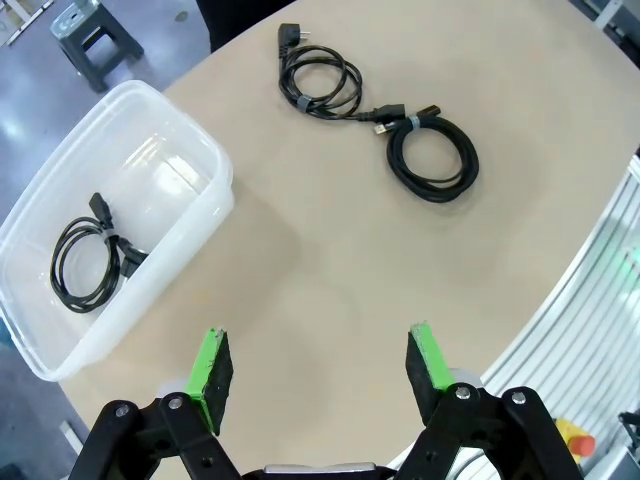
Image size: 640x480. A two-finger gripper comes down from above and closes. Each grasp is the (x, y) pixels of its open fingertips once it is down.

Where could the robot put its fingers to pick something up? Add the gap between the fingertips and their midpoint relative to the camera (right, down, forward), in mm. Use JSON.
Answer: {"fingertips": [[322, 43], [323, 69]], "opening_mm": 54, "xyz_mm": [7, -284, 488]}

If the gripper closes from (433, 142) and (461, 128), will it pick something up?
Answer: Yes

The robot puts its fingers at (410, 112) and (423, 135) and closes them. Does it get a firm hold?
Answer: Yes

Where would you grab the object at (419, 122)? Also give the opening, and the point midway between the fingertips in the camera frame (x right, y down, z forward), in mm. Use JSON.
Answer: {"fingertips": [[377, 166], [409, 152]], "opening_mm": 48, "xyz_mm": [97, -112, 448]}

